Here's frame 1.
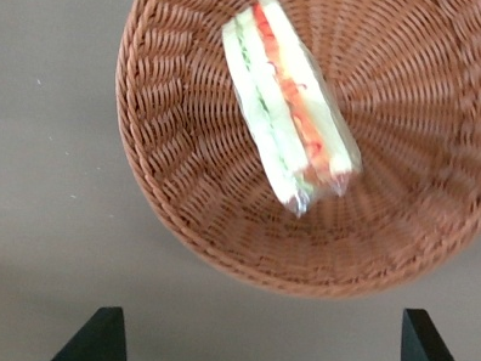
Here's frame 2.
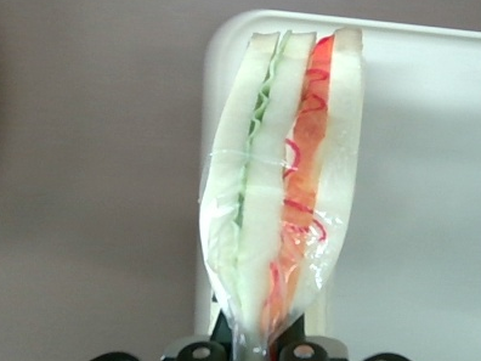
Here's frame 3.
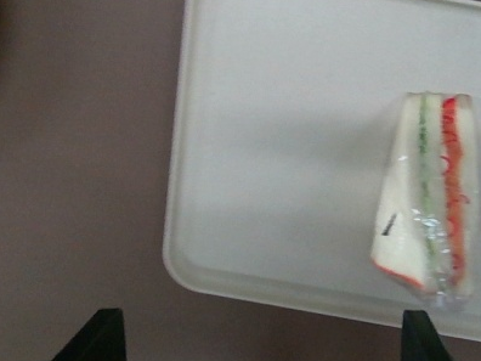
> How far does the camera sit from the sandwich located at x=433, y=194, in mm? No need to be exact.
Estimated at 294 mm.
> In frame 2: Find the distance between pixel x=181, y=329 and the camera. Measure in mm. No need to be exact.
Roughly 352 mm from the viewpoint.
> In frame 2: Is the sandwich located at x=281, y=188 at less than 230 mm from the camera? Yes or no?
yes
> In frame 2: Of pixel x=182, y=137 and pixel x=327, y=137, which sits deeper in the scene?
It would be pixel x=182, y=137.
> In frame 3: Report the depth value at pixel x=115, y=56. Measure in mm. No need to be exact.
Depth: 369 mm.
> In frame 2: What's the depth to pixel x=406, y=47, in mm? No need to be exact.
Roughly 261 mm from the viewpoint.
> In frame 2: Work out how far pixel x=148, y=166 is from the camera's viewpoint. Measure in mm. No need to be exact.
I'd say 316 mm.
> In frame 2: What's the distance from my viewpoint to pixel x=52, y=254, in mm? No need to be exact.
Estimated at 351 mm.
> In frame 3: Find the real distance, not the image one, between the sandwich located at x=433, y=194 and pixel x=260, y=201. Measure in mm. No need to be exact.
It's about 141 mm.
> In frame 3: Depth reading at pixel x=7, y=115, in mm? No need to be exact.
I'd estimate 400 mm.
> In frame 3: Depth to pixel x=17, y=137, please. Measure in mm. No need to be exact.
Pixel x=17, y=137 sits about 405 mm away.
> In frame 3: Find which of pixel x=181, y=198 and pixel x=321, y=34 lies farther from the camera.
Pixel x=181, y=198 is further.
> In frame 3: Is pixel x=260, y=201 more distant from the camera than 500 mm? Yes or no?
no
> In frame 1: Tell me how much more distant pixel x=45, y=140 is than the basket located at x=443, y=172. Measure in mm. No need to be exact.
Close to 63 mm.
